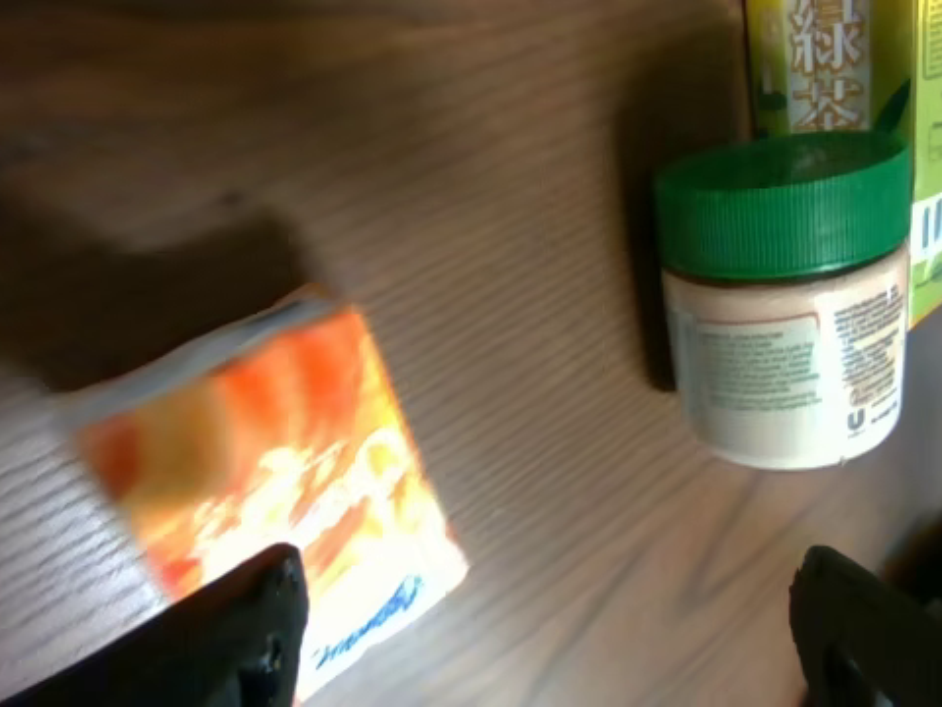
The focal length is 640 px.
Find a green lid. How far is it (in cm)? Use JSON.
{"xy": [782, 207], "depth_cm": 14.9}
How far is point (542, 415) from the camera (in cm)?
18.9
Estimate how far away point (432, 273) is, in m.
0.156
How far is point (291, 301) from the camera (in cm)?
12.8
